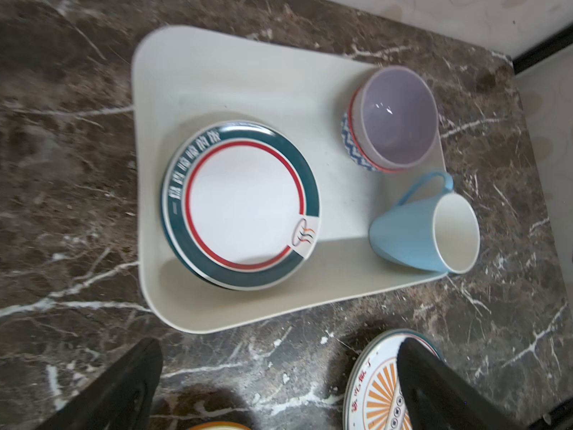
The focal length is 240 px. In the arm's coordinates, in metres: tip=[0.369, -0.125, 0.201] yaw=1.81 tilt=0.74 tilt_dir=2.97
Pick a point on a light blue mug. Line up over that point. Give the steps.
Light blue mug: pixel (426, 235)
Going straight down, the gripper lands at: (219, 299)
Offset right in the picture: about 0.203 m
Offset up in the picture: about 0.062 m
Picture right, in the arm's axes = (cos(yaw), sin(yaw)) = (cos(1.81), sin(1.81)) = (-0.237, 0.972)
Picture up, in the arm's axes = (-sin(yaw), cos(yaw)) = (-0.972, -0.237)
Move = offset right * picture right + offset up * picture up = 0.203 * (-0.237, 0.972) + 0.062 * (-0.972, -0.237) = (-0.108, 0.183) m
New position = tip + move = (0.369, -0.125) + (-0.108, 0.183) = (0.261, 0.058) m
Distance to move = sqrt((-0.108)^2 + 0.183^2) = 0.212 m
Lined up before moving (within 0.02 m)? 0.212 >= 0.02, so no
